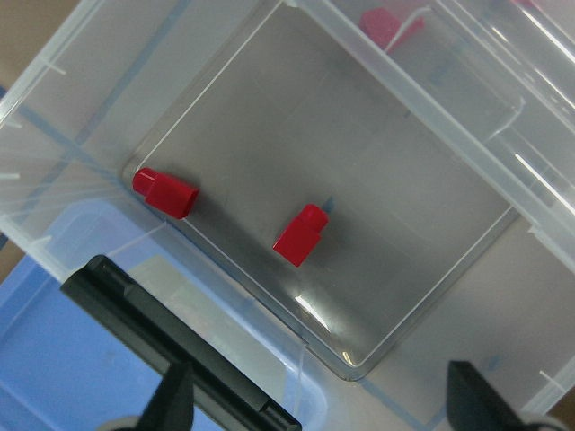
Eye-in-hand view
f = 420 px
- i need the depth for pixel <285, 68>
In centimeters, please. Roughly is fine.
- I'd estimate 41 centimeters.
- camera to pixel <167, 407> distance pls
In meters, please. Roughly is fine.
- It's about 0.12 meters away.
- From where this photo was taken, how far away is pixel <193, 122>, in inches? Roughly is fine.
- The camera is 16 inches from pixel <193, 122>.
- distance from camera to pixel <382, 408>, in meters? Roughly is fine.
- Approximately 0.44 meters.
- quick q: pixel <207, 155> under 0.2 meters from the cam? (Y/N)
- N
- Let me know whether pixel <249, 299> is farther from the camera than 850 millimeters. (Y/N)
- N
